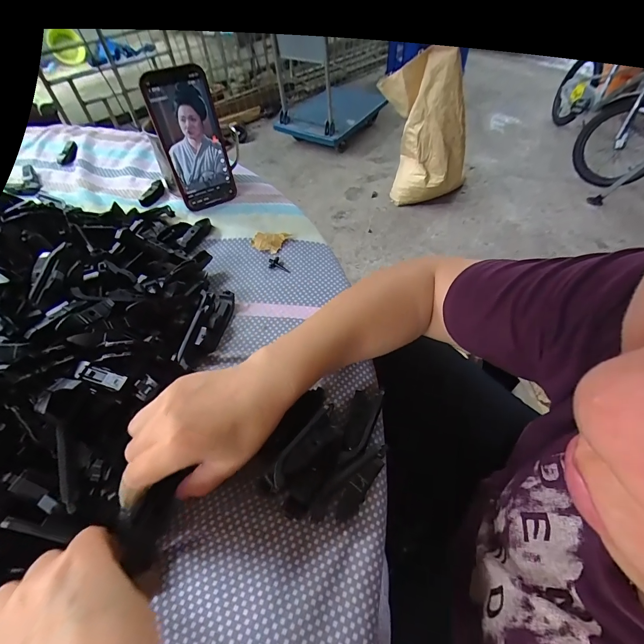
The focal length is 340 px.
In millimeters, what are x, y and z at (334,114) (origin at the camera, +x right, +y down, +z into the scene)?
(89, -1433, 2356)

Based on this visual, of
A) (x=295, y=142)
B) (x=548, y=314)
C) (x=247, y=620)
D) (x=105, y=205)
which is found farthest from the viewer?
(x=295, y=142)

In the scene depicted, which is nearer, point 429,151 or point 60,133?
point 60,133

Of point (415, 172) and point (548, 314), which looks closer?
point (548, 314)

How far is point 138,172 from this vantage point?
0.551 m

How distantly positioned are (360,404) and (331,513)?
9.0 centimetres

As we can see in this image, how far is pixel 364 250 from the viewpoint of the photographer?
63.58 inches

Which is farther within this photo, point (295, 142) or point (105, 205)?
point (295, 142)

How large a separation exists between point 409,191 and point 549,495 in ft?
5.781

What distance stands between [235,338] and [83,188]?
380 mm

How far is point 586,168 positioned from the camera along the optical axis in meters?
2.051

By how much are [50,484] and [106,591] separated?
4.31 inches

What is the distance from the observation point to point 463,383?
54.5 cm

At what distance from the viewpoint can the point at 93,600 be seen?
153 mm

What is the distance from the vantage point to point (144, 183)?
537 mm

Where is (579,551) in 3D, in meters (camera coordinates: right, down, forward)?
(0.168, 0.150, 0.223)

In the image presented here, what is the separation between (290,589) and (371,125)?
8.316 feet

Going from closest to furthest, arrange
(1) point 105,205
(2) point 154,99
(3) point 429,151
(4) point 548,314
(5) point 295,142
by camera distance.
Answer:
(4) point 548,314, (2) point 154,99, (1) point 105,205, (3) point 429,151, (5) point 295,142

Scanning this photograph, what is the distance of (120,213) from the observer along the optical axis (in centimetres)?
44.6

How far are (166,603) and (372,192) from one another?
2.055 m

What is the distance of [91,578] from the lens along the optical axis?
6.32 inches

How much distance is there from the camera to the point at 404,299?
314mm

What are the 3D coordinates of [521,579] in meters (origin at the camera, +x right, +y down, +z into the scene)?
(0.147, 0.189, 0.251)
